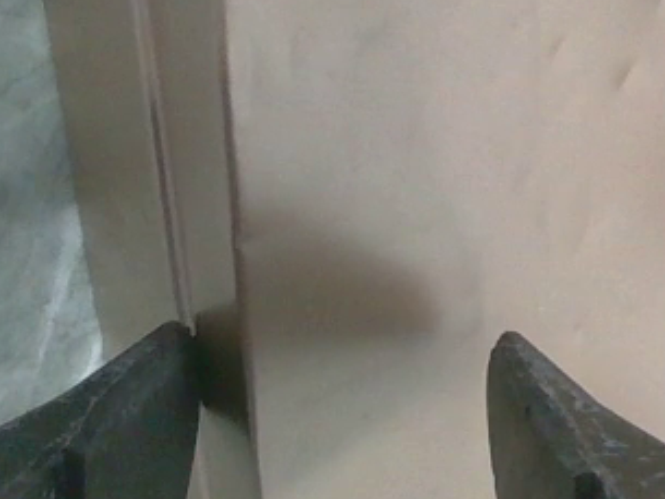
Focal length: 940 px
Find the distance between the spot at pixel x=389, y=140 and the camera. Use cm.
13.6 cm.
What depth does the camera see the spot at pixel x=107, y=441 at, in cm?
10.3 cm.
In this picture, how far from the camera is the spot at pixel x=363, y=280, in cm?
14.2 cm.
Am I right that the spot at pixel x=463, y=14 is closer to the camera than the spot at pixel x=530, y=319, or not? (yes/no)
Yes.
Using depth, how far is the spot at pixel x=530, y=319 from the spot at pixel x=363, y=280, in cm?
3.9 cm.
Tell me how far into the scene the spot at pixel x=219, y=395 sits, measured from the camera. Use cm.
14.9 cm.
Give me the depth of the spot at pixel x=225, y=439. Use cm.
15.2 cm.
